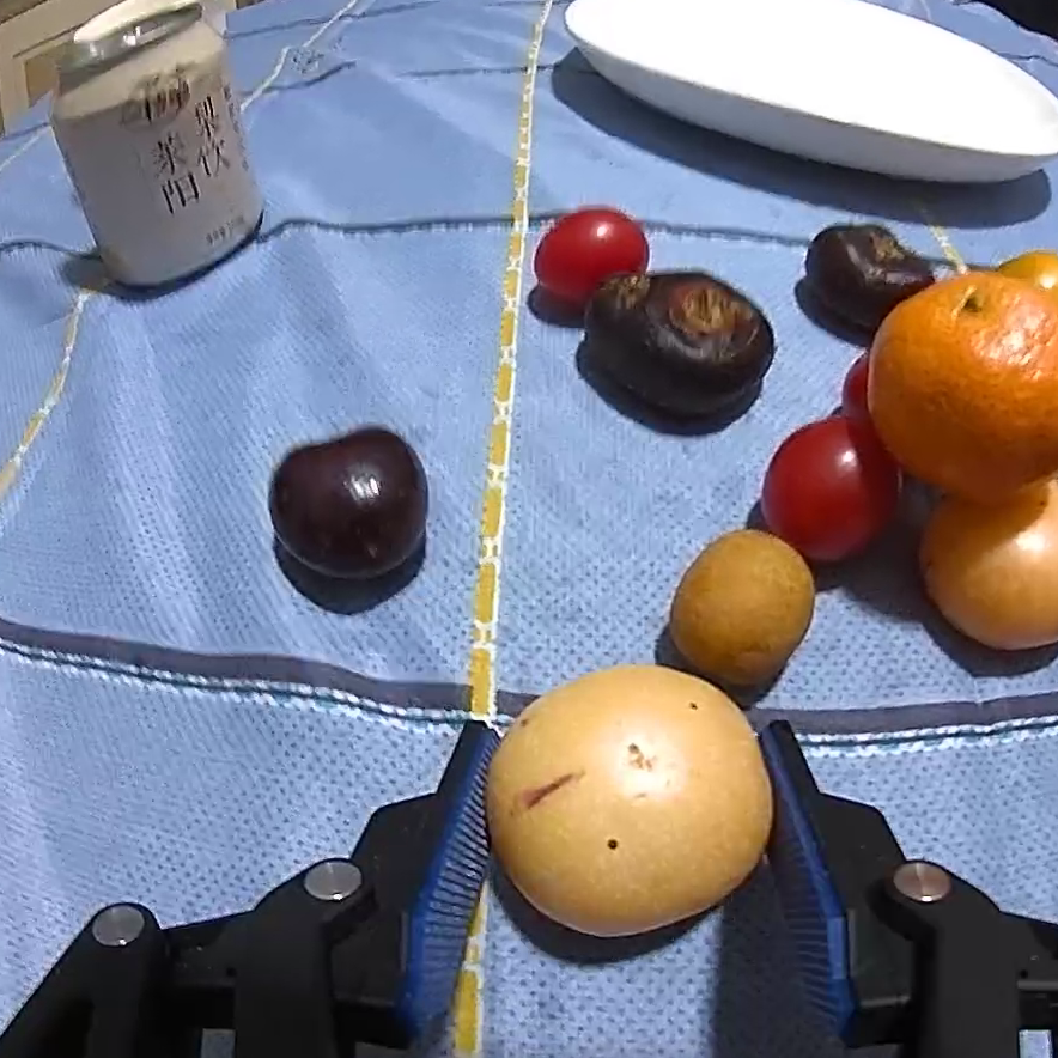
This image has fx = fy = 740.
In standard image coordinates, is the x value of the dark cherry @ (346, 499) greater than half the image width?
Answer: no
Would moving the pale yellow fruit @ (625, 779) rightward in the camera view bring it horizontally closer to the dark cherry @ (346, 499)?
Answer: no
If the arm is centered on the white drink can @ (146, 115) and needs to be centered on the pale yellow fruit @ (625, 779), does it move left or right in the camera view?
Answer: right
If the image centre were the origin and the x-axis pointed right, would the white drink can @ (146, 115)'s x value be positive or negative?
Answer: negative
If you index the photo as a matrix with rows counted from the top, does the white drink can @ (146, 115) sit in an earlier row than the dark cherry @ (346, 499)?
Answer: yes
If something struck the white oval plate @ (785, 67) on its right as seen in the photo, would the white oval plate @ (785, 67) move toward the middle or the edge of the frame?
Answer: the middle
